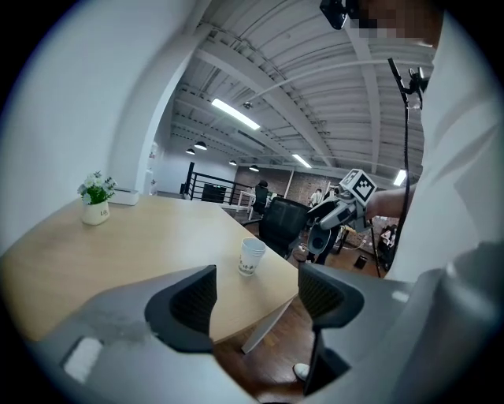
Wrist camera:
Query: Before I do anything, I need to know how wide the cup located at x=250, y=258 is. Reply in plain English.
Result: Measured across, the cup located at x=250, y=258 comes to 2.5 inches.
